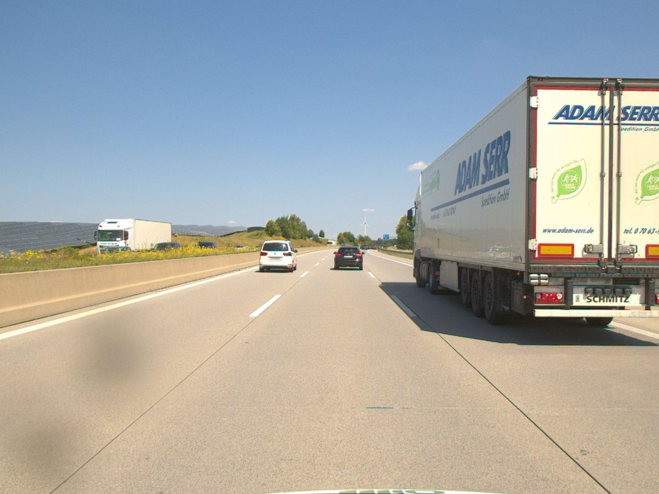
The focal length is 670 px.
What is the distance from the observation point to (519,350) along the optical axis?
31.9 ft

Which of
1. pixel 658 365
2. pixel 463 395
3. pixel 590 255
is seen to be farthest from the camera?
pixel 590 255

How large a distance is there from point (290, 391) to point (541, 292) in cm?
455

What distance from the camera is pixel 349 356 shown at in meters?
9.23

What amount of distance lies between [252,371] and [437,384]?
225 cm

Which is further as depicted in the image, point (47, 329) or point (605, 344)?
point (47, 329)

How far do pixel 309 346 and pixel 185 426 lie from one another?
4506mm

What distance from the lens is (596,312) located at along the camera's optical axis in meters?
10.9

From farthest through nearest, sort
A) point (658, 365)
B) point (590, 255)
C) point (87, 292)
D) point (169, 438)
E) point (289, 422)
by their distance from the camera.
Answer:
point (87, 292) > point (590, 255) > point (658, 365) > point (289, 422) > point (169, 438)

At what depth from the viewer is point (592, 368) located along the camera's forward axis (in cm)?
831

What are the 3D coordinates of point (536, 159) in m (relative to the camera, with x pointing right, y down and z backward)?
(3.09, -1.24, -9.81)

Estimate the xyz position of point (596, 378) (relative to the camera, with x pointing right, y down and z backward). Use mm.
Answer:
(3122, 1474, -7668)

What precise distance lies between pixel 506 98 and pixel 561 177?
290cm

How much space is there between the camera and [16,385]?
7347 mm

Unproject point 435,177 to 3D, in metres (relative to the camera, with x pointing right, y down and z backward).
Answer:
(3.20, -2.00, -20.01)

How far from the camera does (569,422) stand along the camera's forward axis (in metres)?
5.78

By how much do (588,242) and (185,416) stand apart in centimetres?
607

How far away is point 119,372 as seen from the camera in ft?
26.4

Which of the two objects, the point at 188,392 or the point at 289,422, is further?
the point at 188,392

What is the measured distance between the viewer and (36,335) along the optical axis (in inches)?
441

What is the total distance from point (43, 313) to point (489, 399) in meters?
10.3

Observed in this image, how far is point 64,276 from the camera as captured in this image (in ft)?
49.6

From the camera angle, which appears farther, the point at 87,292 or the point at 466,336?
the point at 87,292
